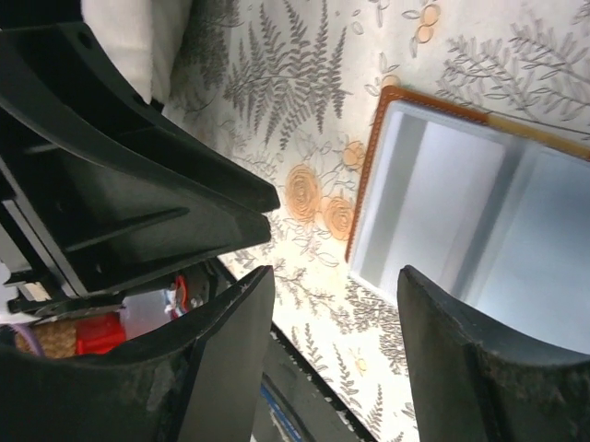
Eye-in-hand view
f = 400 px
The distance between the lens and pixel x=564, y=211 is 4.9in.
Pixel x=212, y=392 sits 3.2in from the camera.
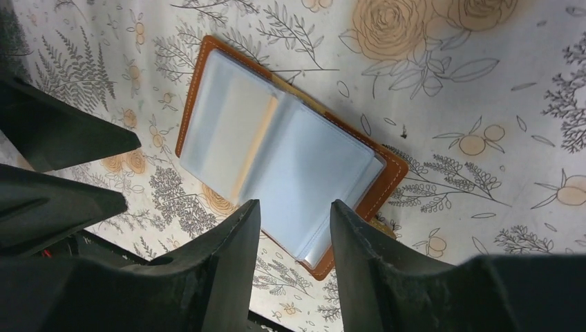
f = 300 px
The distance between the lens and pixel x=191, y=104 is 8.8in.
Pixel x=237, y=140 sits 8.0in from the camera.
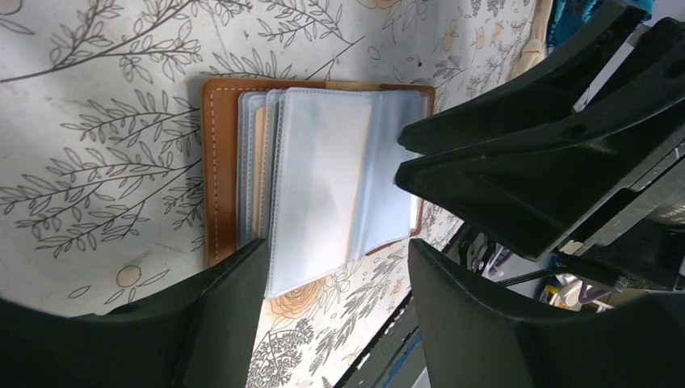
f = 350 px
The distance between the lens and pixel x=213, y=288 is 3.5in.
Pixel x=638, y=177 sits 5.2in from the camera.
